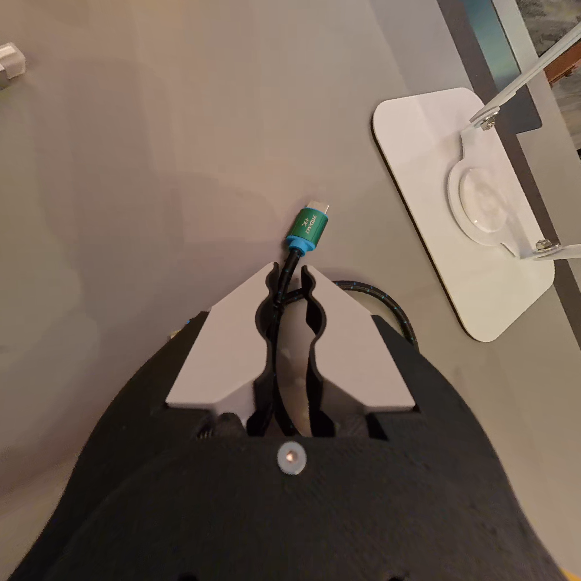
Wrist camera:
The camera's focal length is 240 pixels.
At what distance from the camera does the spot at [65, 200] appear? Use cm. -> 12.1 centimetres
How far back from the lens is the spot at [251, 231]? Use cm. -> 15.4 centimetres
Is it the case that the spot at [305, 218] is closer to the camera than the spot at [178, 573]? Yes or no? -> no
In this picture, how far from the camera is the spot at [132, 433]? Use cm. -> 5.7 centimetres
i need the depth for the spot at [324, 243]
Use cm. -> 17.2 centimetres
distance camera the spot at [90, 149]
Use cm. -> 12.8 centimetres
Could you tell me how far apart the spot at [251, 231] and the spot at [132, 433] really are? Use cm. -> 12.0 centimetres
